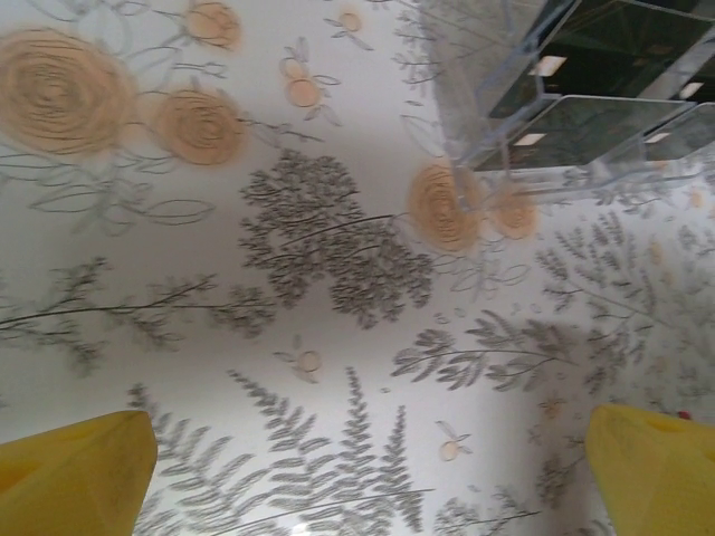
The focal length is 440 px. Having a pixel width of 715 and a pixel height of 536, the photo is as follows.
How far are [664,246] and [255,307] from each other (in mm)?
260

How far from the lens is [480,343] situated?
0.195 meters

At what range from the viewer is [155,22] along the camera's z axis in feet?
0.479

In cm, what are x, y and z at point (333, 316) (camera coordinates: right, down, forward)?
(-1.0, 1.8, 16.4)

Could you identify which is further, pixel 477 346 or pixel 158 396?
pixel 477 346

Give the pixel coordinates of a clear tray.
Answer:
(469, 101)

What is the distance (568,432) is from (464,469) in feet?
0.220

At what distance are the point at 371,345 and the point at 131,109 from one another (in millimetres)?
117

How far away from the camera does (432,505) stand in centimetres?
17.4

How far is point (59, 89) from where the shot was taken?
13.1 centimetres

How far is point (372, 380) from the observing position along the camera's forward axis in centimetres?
16.8

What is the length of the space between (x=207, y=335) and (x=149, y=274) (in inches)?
1.05

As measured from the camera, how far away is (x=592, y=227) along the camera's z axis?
24.1 cm

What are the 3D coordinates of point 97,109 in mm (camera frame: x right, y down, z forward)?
(-83, -50, 135)

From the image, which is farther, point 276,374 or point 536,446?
point 536,446

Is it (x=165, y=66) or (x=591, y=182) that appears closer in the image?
(x=165, y=66)

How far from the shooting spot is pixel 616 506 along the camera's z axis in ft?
0.274

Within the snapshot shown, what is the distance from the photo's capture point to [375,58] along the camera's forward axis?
186 millimetres
